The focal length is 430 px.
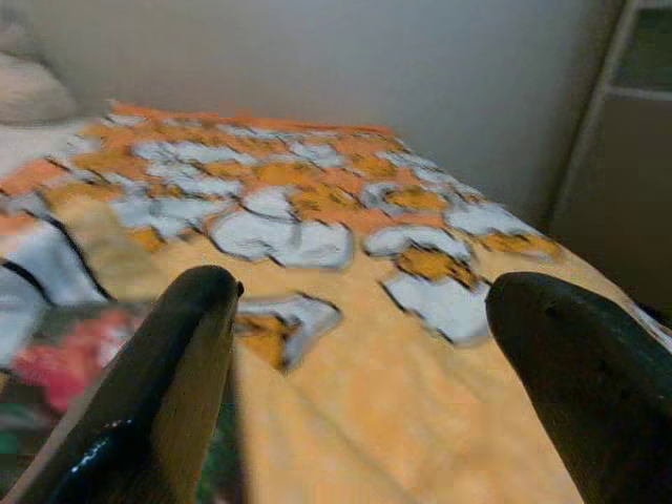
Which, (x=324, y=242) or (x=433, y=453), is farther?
(x=324, y=242)

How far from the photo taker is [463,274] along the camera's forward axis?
0.470 meters

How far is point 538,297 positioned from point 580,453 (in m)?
0.028

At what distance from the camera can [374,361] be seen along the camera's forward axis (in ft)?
1.079

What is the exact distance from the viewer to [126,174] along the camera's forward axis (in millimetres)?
698

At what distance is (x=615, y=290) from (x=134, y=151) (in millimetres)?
834

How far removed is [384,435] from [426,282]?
20.7 cm

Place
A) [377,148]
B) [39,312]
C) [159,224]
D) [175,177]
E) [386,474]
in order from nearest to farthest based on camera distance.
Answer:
[386,474]
[39,312]
[159,224]
[175,177]
[377,148]

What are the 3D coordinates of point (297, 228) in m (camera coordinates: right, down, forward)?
(-0.049, -0.031, 0.563)

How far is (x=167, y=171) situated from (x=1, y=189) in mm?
235

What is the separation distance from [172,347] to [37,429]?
0.747 ft

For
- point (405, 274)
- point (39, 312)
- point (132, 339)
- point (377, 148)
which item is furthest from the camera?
point (377, 148)

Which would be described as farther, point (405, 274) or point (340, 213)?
point (340, 213)

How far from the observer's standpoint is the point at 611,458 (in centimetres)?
6.6

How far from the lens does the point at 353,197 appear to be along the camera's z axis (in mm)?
692

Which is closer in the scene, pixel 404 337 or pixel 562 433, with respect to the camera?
pixel 562 433

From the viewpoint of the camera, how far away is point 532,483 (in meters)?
0.253

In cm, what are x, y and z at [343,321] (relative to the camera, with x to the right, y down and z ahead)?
(0.8, 6.2, 37.5)

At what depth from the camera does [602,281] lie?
20.04 inches

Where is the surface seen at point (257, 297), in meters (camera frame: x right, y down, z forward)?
(-0.072, 0.043, 0.399)

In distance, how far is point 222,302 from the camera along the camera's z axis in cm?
8.9

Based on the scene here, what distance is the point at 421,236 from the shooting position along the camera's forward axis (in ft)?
1.823

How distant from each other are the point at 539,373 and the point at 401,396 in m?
0.226
